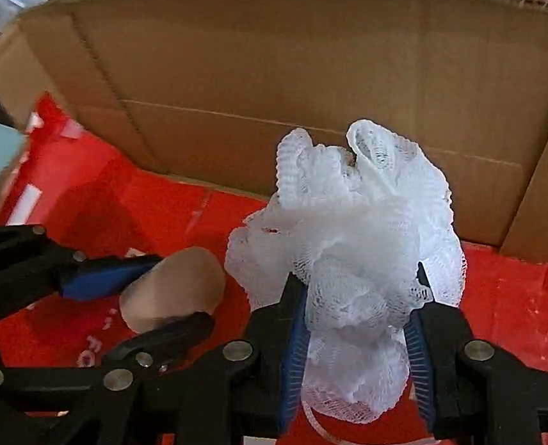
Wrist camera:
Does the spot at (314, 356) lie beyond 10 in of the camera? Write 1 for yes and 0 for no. 0
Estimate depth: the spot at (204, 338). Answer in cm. around 17.8 cm
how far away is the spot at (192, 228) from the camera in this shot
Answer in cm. around 23.8 cm
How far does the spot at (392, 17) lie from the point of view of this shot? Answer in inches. around 3.9 in
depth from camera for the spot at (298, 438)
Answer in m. around 0.165 m
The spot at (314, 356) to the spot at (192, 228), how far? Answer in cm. around 13.9 cm
